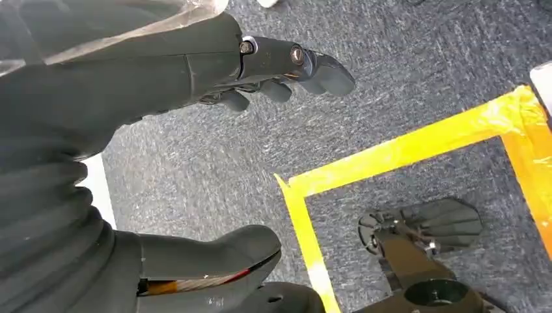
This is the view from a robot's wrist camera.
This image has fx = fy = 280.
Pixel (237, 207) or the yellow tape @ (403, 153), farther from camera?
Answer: Probably pixel (237, 207).
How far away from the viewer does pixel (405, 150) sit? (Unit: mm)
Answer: Maybe 576 mm.
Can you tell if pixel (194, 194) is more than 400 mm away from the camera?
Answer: Yes
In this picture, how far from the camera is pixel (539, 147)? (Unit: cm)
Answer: Somewhere near 45.6 cm.
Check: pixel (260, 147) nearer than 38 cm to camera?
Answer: No
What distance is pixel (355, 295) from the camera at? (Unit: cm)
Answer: Estimated at 67.6 cm.
